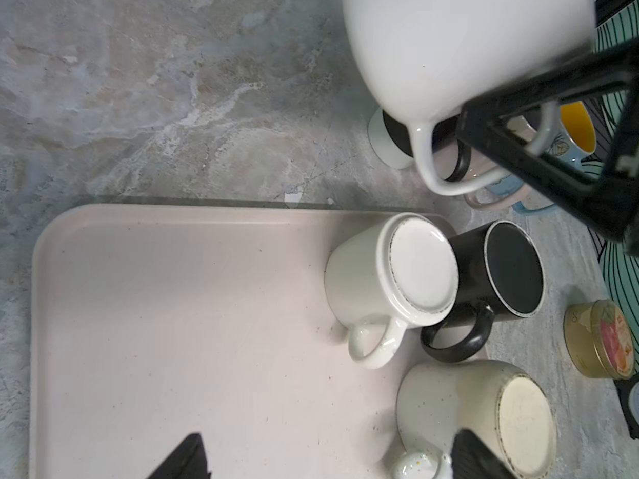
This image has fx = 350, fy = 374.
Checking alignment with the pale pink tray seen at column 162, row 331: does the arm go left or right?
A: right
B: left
B
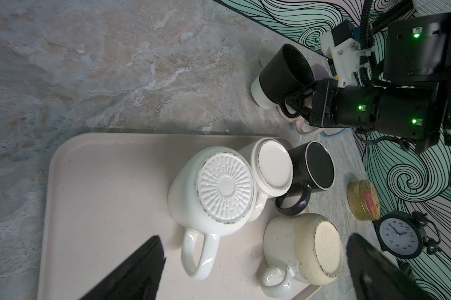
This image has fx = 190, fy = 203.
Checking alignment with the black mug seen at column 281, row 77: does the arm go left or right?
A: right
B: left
A
